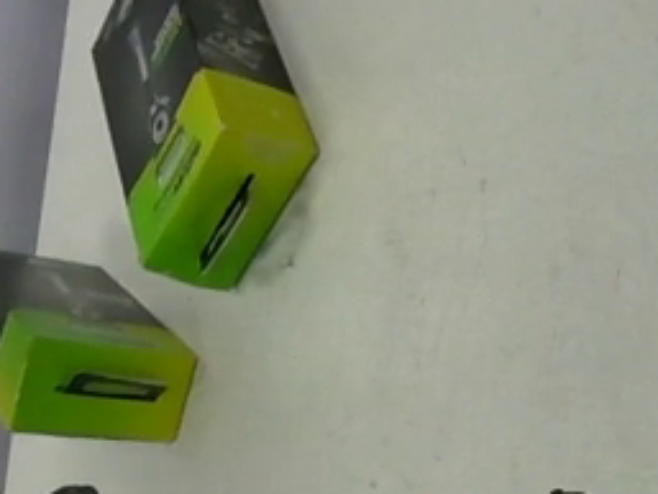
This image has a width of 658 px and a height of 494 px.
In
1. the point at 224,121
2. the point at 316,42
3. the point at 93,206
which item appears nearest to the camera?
the point at 224,121

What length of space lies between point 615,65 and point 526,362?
10.6cm

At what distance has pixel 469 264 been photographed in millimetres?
394

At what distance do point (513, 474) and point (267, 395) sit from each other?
17.5 centimetres

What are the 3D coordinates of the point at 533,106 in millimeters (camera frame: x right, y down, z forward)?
(76, -51, 381)

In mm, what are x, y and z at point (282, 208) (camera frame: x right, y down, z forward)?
(-23, -18, 515)

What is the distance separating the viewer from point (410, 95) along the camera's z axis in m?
0.447

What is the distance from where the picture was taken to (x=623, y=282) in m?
0.330

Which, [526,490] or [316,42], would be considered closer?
[526,490]

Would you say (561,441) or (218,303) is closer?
(561,441)

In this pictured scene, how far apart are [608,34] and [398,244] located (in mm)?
124

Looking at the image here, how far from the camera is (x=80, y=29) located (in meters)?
0.829

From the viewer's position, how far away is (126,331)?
57.6cm

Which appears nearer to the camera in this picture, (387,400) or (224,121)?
(387,400)

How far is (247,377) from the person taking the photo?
520 millimetres

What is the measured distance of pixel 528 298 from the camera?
364 millimetres

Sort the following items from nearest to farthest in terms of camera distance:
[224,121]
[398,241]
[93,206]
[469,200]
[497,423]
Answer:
[497,423] → [469,200] → [398,241] → [224,121] → [93,206]

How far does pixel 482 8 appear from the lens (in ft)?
1.371

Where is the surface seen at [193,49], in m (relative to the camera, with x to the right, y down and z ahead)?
(-0.067, -0.096, 0.510)

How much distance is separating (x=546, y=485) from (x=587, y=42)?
15.6 centimetres

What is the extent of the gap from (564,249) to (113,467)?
388mm

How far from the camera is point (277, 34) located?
55.7 centimetres

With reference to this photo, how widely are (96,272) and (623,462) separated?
17.98 inches
